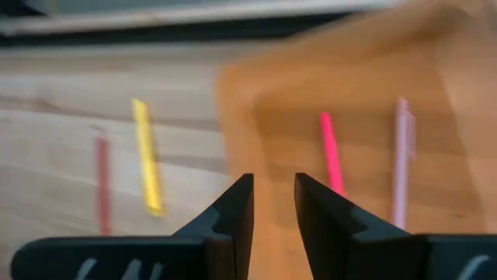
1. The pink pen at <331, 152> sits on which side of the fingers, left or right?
right
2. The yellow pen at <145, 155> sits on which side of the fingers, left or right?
left
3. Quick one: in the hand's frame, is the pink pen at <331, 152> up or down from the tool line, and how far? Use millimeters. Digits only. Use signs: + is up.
-36
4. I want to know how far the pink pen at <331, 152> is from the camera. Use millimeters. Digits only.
232
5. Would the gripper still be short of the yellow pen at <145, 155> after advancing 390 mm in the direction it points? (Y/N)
N
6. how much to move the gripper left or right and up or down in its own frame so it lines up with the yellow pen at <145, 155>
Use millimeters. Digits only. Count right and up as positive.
[-140, -69]
